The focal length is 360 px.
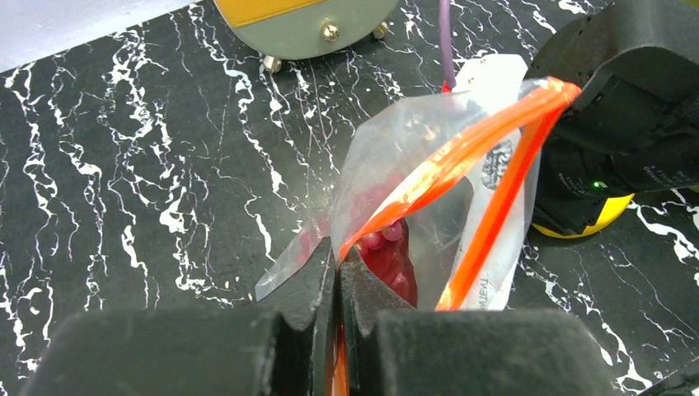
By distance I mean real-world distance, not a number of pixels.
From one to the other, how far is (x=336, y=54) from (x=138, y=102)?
0.908 ft

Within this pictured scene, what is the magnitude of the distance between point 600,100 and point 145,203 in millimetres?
432

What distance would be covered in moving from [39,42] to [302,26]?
421mm

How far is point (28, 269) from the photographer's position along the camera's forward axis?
1.274 ft

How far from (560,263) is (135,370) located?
1.328ft

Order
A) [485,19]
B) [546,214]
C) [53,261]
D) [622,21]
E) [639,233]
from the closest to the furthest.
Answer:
[622,21], [546,214], [639,233], [53,261], [485,19]

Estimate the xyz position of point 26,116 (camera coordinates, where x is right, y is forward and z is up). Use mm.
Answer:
(-430, 479, 115)

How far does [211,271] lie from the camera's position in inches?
14.76

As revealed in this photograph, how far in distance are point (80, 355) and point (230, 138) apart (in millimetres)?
438

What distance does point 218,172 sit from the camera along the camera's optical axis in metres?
0.42

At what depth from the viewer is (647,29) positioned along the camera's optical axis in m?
0.14

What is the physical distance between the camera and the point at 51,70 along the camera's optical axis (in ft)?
1.68

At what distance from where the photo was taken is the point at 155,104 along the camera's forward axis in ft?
1.55

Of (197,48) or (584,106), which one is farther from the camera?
(197,48)

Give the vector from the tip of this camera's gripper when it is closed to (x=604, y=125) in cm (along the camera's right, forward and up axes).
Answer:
(12.9, 2.2, 5.6)

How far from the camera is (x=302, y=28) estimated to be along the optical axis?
416 millimetres

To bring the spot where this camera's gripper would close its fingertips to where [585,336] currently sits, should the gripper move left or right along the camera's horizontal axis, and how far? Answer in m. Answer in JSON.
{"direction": "right", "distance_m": 0.024}

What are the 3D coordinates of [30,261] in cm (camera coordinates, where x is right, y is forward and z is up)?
(-34.9, 39.2, -6.7)

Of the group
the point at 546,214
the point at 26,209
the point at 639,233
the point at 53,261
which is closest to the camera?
the point at 546,214

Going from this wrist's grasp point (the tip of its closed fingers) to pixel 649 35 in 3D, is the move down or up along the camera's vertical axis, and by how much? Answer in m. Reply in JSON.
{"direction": "up", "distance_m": 0.086}

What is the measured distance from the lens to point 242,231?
1.283 feet

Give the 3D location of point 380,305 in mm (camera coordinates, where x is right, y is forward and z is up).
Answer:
(8, 80, -23)

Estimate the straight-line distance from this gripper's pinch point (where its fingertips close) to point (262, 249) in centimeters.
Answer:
24.9

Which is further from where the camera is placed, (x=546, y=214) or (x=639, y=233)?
(x=639, y=233)

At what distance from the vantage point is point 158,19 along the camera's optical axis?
0.54 m

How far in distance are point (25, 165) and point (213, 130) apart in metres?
0.24
